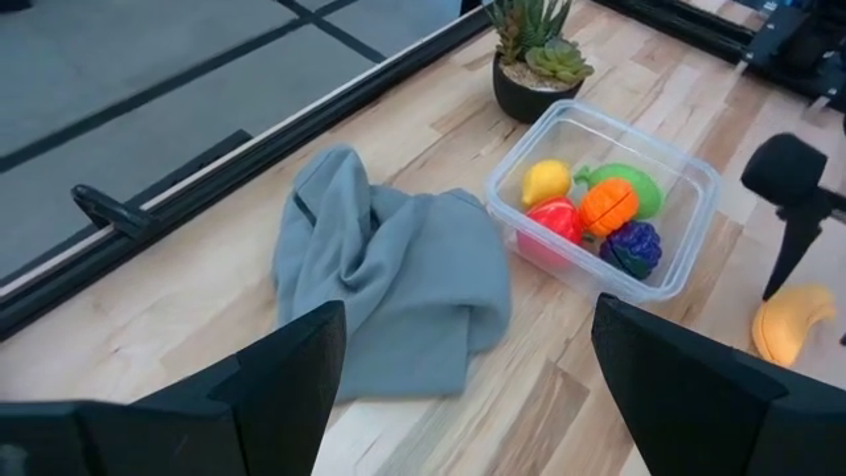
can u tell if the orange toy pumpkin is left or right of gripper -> right
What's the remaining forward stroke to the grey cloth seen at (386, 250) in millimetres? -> 187 millimetres
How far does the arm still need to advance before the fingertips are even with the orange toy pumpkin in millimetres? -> 256 millimetres
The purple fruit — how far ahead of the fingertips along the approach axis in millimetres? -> 235 millimetres
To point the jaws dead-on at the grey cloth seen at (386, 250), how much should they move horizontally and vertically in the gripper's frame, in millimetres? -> left by 40 millimetres, down by 54 millimetres
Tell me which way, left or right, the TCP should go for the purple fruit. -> right
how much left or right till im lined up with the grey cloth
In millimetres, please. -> left by 40 millimetres
